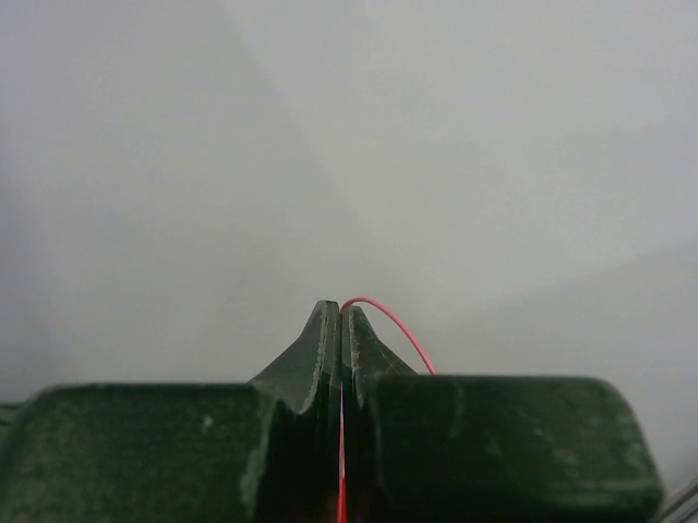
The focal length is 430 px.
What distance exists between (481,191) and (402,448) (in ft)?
1.571

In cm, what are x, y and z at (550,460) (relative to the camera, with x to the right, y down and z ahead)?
(1.5, 1.4, 3.1)

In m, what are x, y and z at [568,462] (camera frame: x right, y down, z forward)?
(0.016, 0.015, 0.031)

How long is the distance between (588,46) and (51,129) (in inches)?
21.70

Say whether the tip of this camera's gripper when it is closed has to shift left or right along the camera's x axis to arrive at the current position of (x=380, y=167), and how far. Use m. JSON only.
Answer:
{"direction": "right", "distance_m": 0.036}

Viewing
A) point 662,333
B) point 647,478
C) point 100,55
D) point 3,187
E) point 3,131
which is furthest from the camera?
point 662,333

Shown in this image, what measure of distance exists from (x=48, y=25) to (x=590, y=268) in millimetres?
638

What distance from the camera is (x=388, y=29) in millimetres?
405

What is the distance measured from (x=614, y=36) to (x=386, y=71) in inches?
8.68

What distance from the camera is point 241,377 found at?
24.17 inches

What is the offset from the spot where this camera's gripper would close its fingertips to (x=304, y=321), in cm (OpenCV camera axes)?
(-5.6, 5.8, 41.5)

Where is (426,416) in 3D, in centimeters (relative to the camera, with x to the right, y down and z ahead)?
(0.6, 1.2, 3.3)

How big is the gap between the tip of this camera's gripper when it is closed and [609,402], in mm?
118

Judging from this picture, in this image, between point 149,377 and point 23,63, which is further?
point 149,377

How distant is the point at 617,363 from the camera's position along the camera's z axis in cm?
59.6

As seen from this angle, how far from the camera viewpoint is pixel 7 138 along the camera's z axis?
1.477ft

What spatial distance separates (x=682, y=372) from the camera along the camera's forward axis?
603 millimetres

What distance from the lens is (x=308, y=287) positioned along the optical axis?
1.769ft

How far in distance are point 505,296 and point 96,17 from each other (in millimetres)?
536

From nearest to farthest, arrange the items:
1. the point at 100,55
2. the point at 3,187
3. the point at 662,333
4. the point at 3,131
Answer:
the point at 100,55
the point at 3,131
the point at 3,187
the point at 662,333

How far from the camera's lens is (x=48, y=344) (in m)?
0.585

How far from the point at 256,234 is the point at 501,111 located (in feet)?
0.984

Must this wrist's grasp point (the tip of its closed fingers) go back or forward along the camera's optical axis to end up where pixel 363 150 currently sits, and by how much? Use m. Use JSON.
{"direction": "forward", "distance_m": 0.310}

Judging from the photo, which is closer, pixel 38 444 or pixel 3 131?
pixel 38 444

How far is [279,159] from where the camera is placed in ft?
1.521

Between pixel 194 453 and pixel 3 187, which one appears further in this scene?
pixel 3 187

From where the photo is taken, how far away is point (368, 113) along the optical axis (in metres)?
0.441
